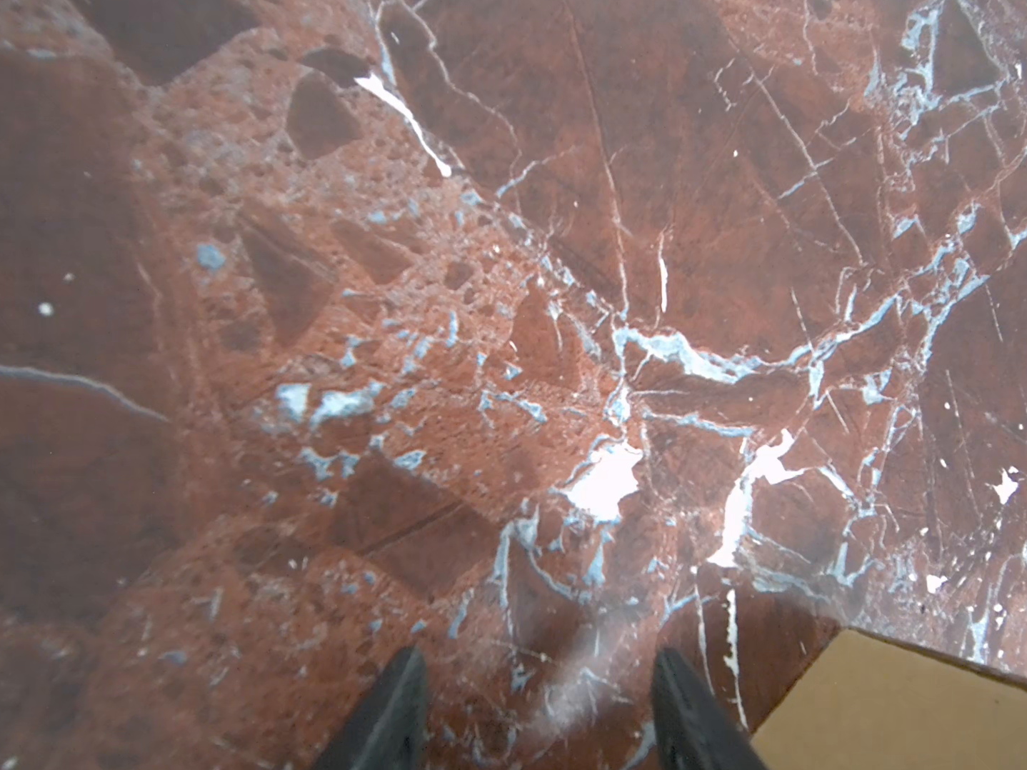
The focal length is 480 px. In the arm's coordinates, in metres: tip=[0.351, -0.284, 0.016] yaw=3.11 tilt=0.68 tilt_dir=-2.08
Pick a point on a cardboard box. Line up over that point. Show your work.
Cardboard box: at (905, 739)
Going straight down, the gripper lands at: (520, 653)
Offset right in the picture ≈ 0.074 m
Offset up in the picture ≈ -0.015 m
Picture right, in the arm's axes = (cos(yaw), sin(yaw)) = (cos(3.11), sin(3.11)) = (-1.000, 0.032)
Picture up, in the arm's axes = (-sin(yaw), cos(yaw)) = (-0.032, -1.000)
Move = offset right × picture right + offset up × picture up = 0.074 × (-1.000, 0.032) + (-0.015) × (-0.032, -1.000) = (-0.074, 0.017) m
New position = tip + move = (0.351, -0.284) + (-0.074, 0.017) = (0.277, -0.267) m
Distance to move = √((-0.074)² + 0.017²) = 0.076 m
Lined up already (within 0.02 m)? 0.076 ≥ 0.02, so no
